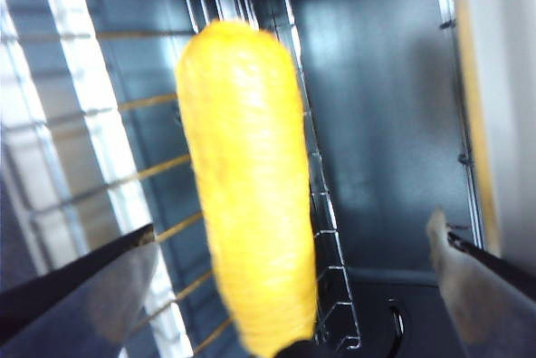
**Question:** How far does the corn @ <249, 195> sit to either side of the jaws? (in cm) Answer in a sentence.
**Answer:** The arm's lateral step to align the jaws with the corn @ <249, 195> is 1.5 centimeters left.

